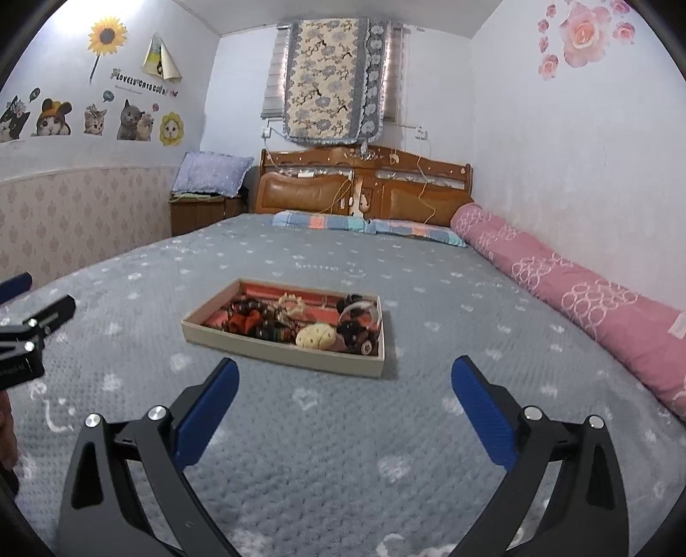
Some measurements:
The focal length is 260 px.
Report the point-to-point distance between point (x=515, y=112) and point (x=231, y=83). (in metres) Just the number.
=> 2.45
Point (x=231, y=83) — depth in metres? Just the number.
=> 1.87
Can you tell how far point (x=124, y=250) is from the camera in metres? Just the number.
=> 1.40
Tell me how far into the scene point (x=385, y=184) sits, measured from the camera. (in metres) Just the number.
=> 1.99
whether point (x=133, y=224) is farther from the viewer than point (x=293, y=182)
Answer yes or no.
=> No
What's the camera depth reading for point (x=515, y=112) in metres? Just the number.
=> 1.15
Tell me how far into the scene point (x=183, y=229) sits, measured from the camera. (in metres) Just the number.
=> 1.92
